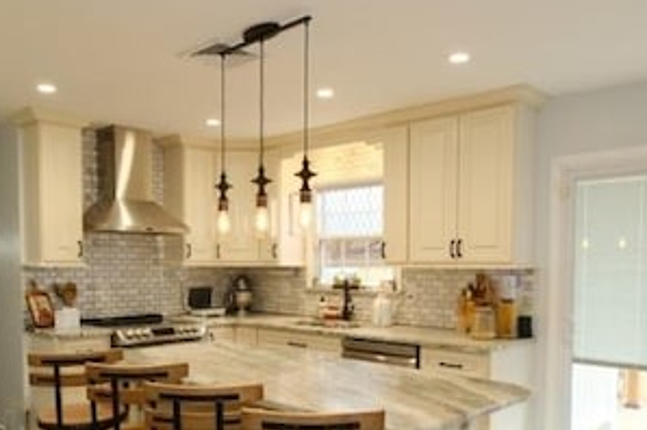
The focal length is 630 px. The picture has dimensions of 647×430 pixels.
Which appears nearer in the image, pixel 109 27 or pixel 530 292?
pixel 109 27

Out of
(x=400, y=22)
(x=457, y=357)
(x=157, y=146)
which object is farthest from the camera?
(x=157, y=146)

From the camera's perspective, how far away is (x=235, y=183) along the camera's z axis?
5780mm

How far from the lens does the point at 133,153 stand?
5276 millimetres

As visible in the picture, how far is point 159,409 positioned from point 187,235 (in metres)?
3.49

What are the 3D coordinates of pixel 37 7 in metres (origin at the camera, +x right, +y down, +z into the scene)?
(-1.25, -0.88, 2.86)

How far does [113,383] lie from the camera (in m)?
2.41

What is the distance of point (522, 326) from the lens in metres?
4.19

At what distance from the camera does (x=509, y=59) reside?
3.59 metres

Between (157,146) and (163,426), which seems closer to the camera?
(163,426)

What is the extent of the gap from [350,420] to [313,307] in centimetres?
389

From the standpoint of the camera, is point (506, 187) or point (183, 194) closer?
point (506, 187)

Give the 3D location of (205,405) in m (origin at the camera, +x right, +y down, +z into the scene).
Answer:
(-0.41, 0.66, 2.09)

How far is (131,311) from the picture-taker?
553cm

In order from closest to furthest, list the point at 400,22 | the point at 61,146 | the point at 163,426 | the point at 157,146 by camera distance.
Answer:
the point at 163,426
the point at 400,22
the point at 61,146
the point at 157,146

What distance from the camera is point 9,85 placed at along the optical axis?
406 centimetres

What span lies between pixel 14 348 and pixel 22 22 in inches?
115

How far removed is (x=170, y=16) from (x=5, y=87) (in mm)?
1775

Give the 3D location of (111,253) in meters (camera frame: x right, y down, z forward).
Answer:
(-1.86, 0.35, 5.44)

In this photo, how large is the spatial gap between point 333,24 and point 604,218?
7.32 feet

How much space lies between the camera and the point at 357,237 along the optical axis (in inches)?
215

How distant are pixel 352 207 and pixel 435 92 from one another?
1517 millimetres

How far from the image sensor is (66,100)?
447 cm
